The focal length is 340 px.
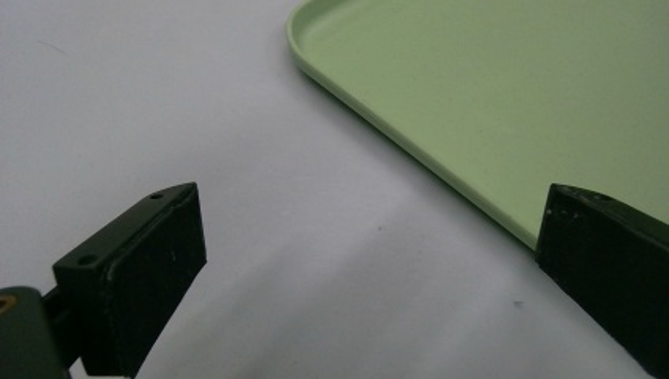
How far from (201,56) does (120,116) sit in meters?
0.051

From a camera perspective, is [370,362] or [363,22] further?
[363,22]

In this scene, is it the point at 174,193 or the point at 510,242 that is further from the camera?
the point at 510,242

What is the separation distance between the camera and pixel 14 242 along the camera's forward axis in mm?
129

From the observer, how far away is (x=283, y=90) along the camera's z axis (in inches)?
6.78

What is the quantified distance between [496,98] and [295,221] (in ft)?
0.396

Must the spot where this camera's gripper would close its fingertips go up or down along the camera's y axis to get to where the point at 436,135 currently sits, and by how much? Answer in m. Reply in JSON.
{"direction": "up", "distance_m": 0.028}

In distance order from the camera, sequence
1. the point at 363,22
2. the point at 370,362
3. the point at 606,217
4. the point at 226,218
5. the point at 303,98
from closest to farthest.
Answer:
the point at 606,217 < the point at 370,362 < the point at 226,218 < the point at 303,98 < the point at 363,22

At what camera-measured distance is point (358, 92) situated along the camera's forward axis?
170 mm

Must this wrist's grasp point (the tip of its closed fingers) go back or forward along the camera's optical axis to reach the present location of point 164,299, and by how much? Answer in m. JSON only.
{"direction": "back", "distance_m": 0.038}

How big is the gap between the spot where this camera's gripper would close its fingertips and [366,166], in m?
0.045

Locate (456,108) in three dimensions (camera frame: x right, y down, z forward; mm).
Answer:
(61, -41, 170)

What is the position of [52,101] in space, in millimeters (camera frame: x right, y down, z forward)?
(-133, -42, 161)

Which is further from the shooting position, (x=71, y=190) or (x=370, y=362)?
(x=71, y=190)

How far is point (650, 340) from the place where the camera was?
0.212 feet

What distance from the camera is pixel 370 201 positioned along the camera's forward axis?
0.482ft

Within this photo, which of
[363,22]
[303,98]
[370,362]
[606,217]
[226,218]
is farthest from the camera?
[363,22]

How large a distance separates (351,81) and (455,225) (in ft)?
0.285

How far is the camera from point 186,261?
0.269 feet

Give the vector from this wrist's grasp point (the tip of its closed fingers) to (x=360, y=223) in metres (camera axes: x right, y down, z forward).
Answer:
(0.001, 0.012, 0.030)

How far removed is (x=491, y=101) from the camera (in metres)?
0.174

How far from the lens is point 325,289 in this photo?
0.128 m

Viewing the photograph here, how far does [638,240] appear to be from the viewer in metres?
0.066

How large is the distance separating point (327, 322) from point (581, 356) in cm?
9.3

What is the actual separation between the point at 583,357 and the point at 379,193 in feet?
0.313

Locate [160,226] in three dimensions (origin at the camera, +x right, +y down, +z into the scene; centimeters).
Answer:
(-3.7, 0.8, 7.1)

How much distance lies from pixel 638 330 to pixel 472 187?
80 millimetres
